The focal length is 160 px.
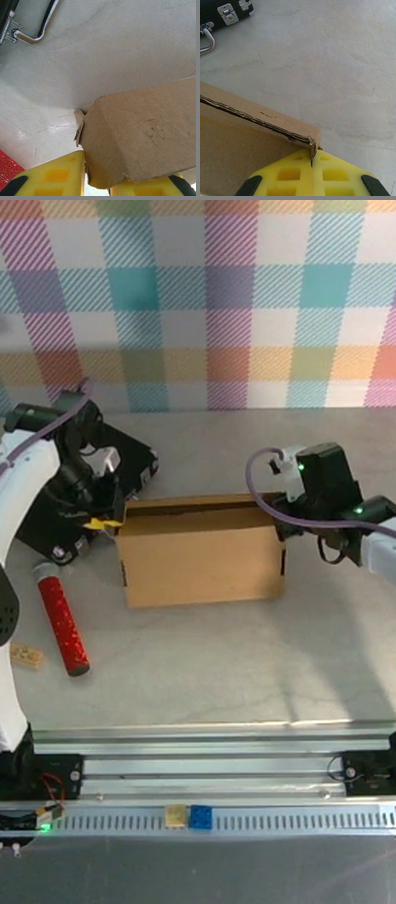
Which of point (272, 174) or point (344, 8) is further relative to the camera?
point (344, 8)

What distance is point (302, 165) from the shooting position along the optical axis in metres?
0.073

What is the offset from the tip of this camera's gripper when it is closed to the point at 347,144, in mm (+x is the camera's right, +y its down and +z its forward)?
(72, 40, 161)

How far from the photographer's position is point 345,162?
0.073 metres

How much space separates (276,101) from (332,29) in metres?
0.193

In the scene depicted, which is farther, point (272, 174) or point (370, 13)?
point (370, 13)

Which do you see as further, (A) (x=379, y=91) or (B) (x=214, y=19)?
(B) (x=214, y=19)

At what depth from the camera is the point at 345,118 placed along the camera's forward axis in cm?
26.8

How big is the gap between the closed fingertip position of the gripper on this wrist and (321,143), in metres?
0.171

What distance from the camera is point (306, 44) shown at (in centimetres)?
32.3

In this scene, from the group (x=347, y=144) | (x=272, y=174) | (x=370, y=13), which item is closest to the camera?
(x=272, y=174)

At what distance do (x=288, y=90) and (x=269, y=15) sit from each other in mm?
187

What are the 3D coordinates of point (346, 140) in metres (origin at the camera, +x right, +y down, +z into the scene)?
(0.080, 0.068, 0.256)

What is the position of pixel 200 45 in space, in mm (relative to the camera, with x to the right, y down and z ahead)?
(-196, -106, 334)

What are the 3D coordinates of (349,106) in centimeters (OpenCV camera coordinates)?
(9.0, 1.5, 27.4)

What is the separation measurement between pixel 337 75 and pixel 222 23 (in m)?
0.251

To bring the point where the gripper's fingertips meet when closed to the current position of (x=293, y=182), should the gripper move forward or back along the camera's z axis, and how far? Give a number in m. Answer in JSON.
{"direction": "back", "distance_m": 0.031}

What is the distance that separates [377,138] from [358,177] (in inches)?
8.78

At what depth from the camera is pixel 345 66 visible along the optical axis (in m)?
0.301

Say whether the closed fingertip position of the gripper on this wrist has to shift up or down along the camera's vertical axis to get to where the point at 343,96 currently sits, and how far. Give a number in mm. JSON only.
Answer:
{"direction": "up", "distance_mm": 39}

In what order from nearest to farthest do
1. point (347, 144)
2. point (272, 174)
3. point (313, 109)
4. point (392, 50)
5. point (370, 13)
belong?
point (272, 174) < point (347, 144) < point (313, 109) < point (392, 50) < point (370, 13)

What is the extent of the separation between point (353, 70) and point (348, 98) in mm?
57

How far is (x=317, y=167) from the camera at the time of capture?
7.0 cm

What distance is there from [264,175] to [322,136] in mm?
204

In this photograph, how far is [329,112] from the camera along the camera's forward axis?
0.895 ft

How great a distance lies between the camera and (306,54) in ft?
1.032

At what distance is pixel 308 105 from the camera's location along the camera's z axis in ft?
0.917
